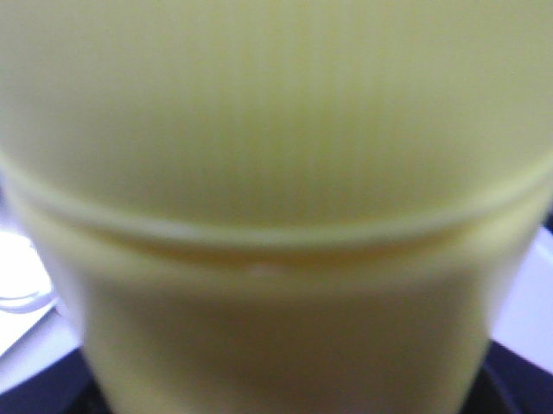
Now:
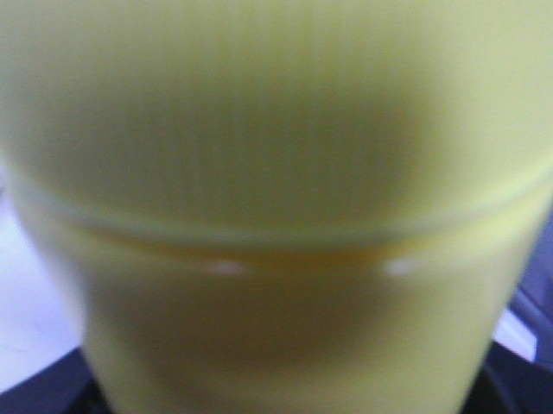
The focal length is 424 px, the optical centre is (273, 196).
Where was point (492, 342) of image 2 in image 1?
on the gripper
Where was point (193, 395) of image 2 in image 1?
on the gripper
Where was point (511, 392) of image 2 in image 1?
on the gripper
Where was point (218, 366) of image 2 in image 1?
on the gripper
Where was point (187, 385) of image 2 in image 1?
on the gripper
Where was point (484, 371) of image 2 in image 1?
on the gripper
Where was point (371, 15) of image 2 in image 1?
out of view
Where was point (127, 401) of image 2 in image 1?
on the gripper
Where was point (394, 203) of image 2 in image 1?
out of view
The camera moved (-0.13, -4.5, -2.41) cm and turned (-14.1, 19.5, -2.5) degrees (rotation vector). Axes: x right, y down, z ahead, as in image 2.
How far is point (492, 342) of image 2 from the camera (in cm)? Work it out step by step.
In image 1: it moves with the camera, so can't triangulate
Depth by eye ≈ 9.0 cm
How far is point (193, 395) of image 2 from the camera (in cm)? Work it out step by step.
In image 1: it moves with the camera, so can't triangulate
Depth by eye ≈ 6.8 cm
